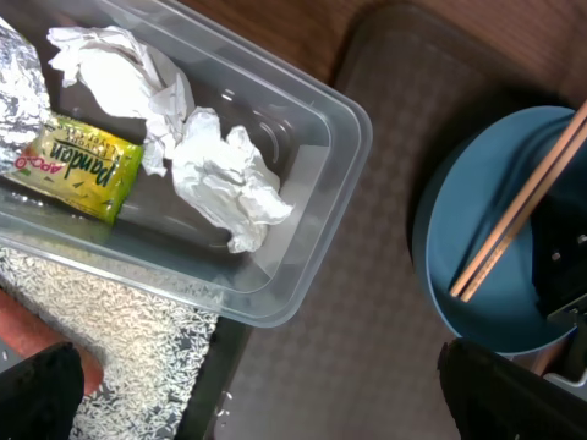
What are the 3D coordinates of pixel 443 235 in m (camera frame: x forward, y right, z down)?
(0.360, 0.130, 0.013)

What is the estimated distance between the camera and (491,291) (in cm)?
38.5

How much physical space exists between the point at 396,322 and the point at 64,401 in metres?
0.319

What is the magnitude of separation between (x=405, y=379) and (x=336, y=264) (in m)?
0.138

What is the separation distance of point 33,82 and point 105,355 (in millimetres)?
192

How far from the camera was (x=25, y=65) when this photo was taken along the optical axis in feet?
0.706

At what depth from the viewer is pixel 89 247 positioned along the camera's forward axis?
208 millimetres

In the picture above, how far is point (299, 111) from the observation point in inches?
9.67

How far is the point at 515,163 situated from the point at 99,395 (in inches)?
15.52

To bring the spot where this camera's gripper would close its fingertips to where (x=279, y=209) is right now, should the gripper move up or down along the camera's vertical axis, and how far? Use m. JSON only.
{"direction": "up", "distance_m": 0.041}

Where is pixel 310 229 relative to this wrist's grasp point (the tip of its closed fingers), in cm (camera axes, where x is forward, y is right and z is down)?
(13.7, 1.8, -2.9)

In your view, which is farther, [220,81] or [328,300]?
[328,300]

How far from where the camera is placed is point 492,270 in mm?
383

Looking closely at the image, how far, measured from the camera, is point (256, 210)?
0.263m

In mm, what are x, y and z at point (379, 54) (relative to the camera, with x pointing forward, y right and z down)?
(314, 66, -128)

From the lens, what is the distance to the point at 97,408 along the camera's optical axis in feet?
0.943

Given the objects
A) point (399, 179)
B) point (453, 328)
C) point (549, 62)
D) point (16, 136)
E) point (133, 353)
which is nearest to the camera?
point (16, 136)

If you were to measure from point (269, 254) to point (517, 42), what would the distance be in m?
0.288

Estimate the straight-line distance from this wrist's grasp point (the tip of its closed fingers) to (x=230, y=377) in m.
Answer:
0.248

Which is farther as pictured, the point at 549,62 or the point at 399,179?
the point at 549,62

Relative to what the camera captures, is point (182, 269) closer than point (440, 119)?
Yes

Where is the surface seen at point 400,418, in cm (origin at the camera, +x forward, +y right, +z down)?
(38.4, 10.1, 18.8)

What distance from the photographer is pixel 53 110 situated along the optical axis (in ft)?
0.796

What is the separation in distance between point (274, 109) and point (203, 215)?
0.091 metres

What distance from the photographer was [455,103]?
0.345 meters

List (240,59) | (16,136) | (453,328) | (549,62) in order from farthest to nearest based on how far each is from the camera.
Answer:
(549,62) → (453,328) → (16,136) → (240,59)

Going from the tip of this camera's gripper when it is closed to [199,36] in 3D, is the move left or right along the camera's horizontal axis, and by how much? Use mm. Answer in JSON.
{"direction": "left", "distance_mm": 37}
